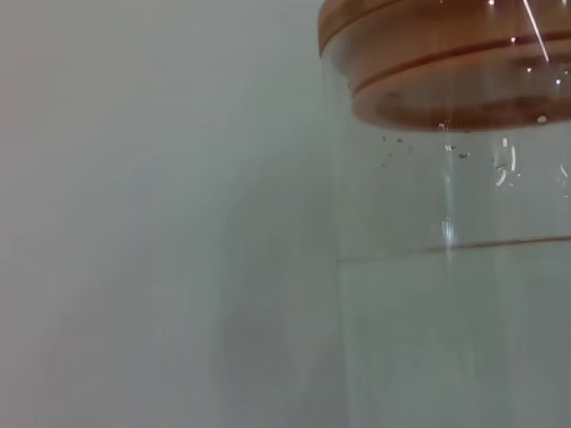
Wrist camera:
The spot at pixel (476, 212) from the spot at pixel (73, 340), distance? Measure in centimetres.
19.7cm

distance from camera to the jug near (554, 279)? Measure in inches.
9.8in

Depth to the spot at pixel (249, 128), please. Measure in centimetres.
40.8cm

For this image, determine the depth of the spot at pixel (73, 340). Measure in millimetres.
380mm

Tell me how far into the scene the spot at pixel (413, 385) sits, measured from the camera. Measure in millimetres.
269mm

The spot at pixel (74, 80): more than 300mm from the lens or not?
Yep

